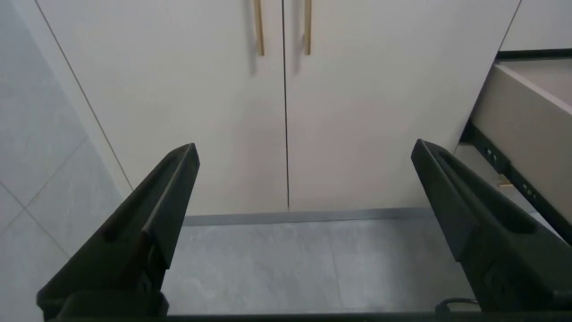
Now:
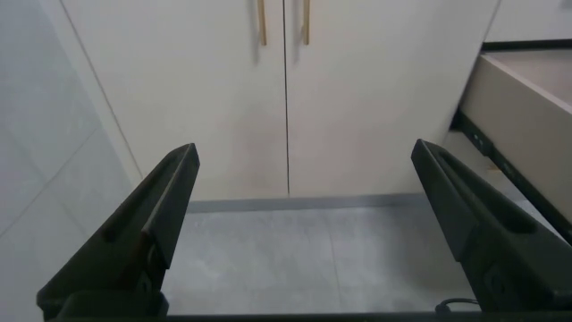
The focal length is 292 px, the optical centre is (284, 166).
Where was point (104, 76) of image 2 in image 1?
[90, 87]
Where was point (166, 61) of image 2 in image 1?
[157, 71]
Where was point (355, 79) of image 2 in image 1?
[359, 89]
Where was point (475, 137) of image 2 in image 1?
[489, 152]
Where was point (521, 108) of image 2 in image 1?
[541, 124]
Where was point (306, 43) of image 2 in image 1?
[307, 53]
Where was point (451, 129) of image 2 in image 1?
[462, 141]
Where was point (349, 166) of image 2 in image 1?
[353, 179]
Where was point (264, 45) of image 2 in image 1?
[261, 55]
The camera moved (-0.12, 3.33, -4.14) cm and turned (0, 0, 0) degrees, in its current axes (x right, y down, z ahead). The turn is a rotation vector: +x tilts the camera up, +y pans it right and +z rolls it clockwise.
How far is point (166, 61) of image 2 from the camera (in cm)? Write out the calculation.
In image 1: (157, 71)
Lens distortion: small
Without the rotation = (157, 71) rotated by (0, 0, 0) degrees = (157, 71)
Disparity in y = 71 − 61 = 10 px
Pixels from centre = 71 − 166 = -95 px
Depth = (focal length × move down − pixels from centre × move ahead) ÷ disparity = (292 × 3.33 − (-95) × (-4.14)) ÷ 10 = (972.36 − 393.3) ÷ 10 = 579.06 ÷ 10 = 57.9 cm
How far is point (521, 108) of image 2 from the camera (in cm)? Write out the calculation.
In image 1: (541, 124)
Lens distortion: small
Without the rotation = (541, 124) rotated by (0, 0, 0) degrees = (541, 124)
Disparity in x = 541 − 521 = 20 px
Pixels from centre = 541 − 284 = 257 px
Depth = (focal length × move right − pixels from centre × move ahead) ÷ disparity = (292 × (-0.12) − 257 × (-4.14)) ÷ 20 = (-35.04 − (-1063.98)) ÷ 20 = 1028.94 ÷ 20 = 51.4 cm
